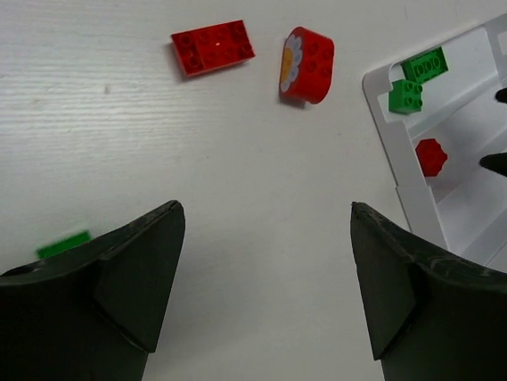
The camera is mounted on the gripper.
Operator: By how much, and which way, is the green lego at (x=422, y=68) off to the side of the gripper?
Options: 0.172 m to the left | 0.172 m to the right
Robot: 0.172 m to the right
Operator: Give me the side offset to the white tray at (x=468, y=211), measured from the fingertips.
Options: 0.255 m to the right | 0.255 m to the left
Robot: 0.255 m to the right
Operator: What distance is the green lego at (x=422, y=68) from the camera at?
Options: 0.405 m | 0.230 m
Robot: 0.405 m
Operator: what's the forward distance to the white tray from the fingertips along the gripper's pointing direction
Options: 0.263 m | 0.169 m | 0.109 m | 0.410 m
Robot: 0.169 m
